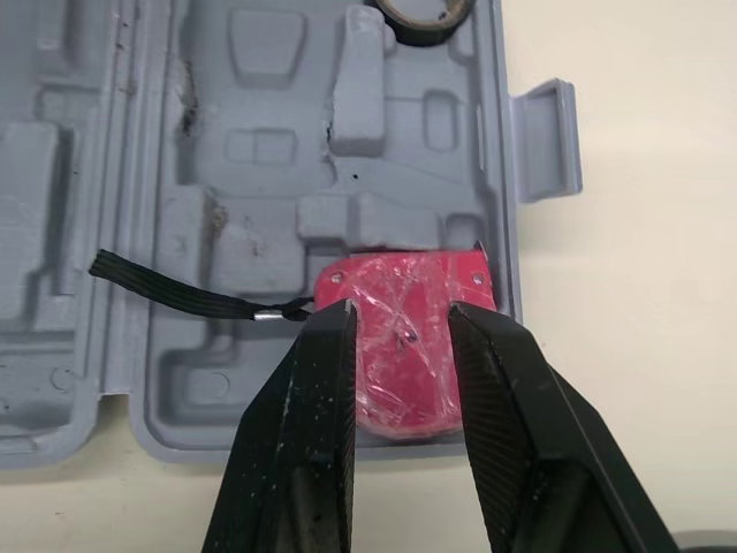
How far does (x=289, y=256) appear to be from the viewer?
154 mm

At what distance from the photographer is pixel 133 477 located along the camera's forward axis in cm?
14.2

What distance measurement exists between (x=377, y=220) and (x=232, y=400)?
76 mm

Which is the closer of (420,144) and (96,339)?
(96,339)

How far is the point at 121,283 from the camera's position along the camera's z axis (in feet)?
0.423

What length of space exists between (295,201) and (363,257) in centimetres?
3.4

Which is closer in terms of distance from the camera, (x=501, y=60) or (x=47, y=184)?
(x=47, y=184)

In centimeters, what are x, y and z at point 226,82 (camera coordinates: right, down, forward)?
(-5.2, -7.2, 16.2)

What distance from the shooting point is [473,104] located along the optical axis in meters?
0.168

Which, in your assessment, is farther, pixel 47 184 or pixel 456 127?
pixel 456 127

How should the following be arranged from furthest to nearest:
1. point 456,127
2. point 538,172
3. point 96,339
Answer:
point 456,127 > point 538,172 > point 96,339

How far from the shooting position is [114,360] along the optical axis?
0.129 meters

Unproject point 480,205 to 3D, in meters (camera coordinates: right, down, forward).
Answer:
(0.040, -0.027, 0.163)

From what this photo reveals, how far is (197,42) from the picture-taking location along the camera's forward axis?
0.525 feet

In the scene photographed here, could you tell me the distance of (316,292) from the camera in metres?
0.142

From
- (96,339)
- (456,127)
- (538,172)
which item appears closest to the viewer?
(96,339)

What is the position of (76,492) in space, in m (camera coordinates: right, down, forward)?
(-0.092, 0.066, 0.139)

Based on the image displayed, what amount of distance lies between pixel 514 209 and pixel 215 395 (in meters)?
0.117

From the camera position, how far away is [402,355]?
0.139 m

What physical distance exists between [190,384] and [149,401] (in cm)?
1.7

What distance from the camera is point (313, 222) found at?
0.150 metres

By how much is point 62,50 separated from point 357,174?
109 millimetres

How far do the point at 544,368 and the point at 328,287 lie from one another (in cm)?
8.4
